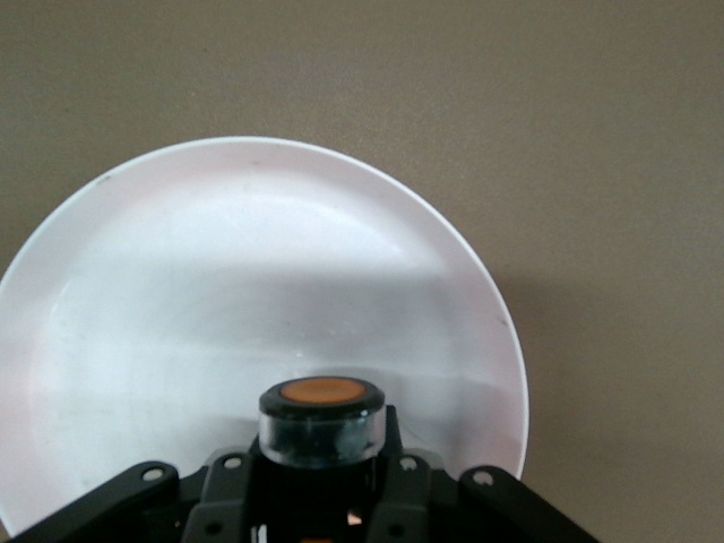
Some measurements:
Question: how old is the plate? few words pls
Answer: Can't tell from the photo

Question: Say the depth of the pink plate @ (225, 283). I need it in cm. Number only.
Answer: 15.7

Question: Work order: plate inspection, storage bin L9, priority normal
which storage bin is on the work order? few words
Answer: Bin L9

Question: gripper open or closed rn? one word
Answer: Closed

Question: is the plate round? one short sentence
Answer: Yes, the plate is round.

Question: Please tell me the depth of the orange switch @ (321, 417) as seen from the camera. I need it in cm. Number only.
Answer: 10.9

